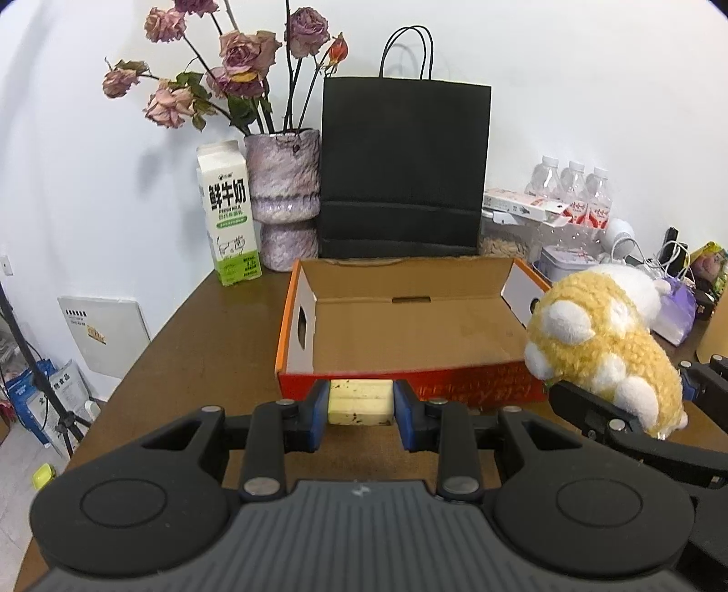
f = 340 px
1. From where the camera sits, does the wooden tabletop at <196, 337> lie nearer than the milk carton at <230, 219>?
Yep.
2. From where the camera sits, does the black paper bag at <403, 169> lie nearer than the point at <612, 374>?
Nope.
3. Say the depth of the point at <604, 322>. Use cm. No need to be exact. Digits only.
13
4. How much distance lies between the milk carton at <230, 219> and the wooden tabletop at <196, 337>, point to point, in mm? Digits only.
195
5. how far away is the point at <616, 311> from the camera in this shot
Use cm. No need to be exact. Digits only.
13
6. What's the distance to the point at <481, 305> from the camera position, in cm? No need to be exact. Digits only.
50
